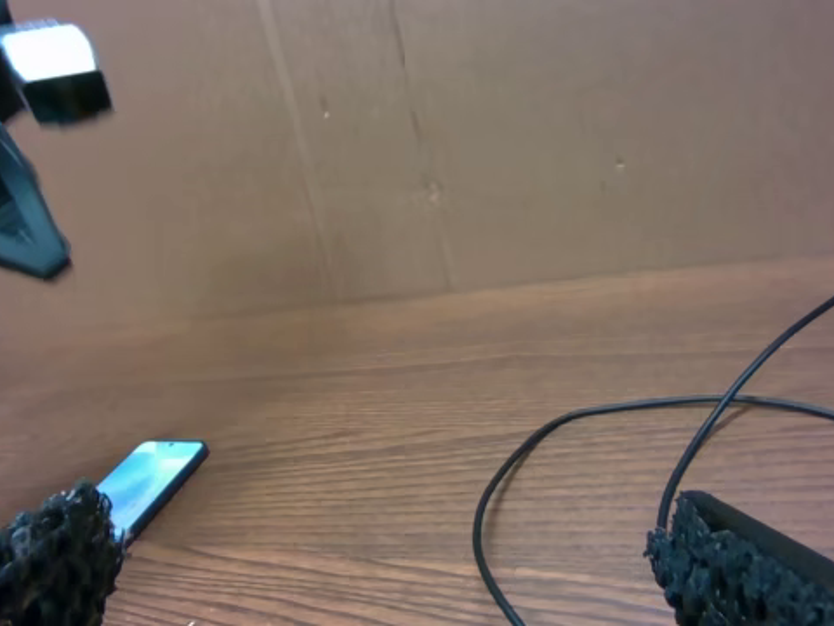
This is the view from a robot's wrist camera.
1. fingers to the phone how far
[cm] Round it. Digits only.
41
